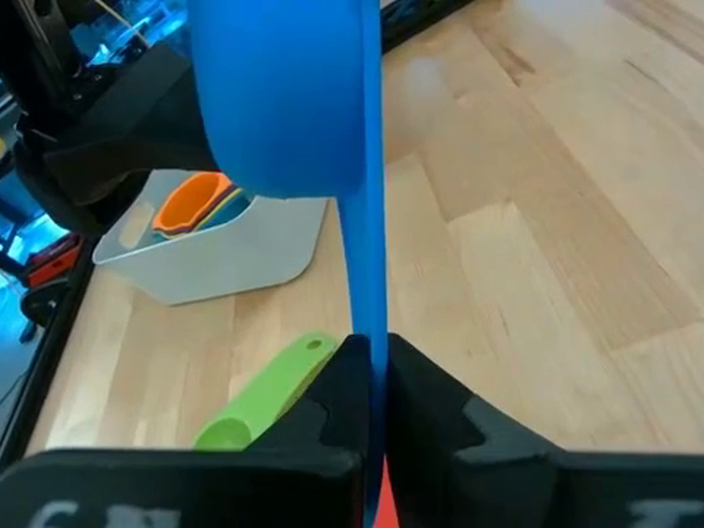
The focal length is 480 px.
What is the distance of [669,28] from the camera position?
0.356 meters

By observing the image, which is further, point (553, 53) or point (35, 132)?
point (553, 53)

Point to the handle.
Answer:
[365, 295]

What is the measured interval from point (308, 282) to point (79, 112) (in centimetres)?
24.1

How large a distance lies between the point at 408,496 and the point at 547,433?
0.177 m

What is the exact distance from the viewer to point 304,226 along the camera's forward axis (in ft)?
1.243

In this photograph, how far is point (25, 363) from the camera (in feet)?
7.732

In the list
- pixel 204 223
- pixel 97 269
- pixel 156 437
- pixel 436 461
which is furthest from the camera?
pixel 97 269

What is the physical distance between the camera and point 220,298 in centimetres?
41.9

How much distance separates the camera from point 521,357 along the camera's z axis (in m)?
0.257

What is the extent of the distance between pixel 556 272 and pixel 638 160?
0.300 feet

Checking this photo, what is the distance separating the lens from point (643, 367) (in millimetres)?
227

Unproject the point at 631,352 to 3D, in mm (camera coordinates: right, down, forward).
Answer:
(133, 43, 233)

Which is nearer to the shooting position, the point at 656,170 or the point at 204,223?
the point at 656,170

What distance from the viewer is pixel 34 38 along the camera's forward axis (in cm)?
12.8

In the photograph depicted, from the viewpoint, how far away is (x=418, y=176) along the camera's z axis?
15.37 inches

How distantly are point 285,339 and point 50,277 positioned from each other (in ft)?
7.077

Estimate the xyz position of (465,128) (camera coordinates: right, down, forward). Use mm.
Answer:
(93, -112, 398)
